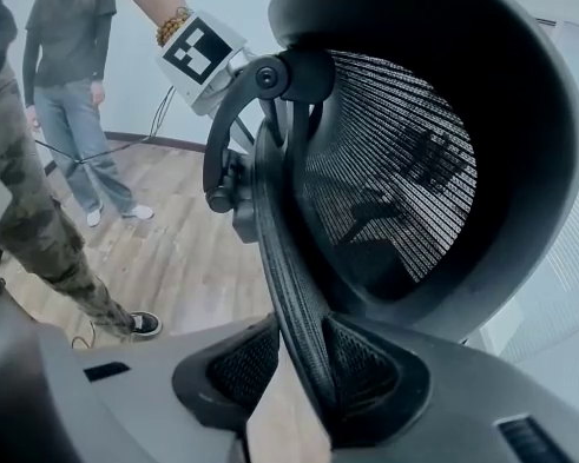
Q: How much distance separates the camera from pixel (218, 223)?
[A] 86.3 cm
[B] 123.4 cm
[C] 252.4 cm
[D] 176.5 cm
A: B
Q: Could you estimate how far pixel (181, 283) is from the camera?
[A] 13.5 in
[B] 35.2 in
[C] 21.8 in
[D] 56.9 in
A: B
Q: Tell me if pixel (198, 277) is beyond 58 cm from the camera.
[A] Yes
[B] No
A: A
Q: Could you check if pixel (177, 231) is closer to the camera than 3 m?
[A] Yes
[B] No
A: A
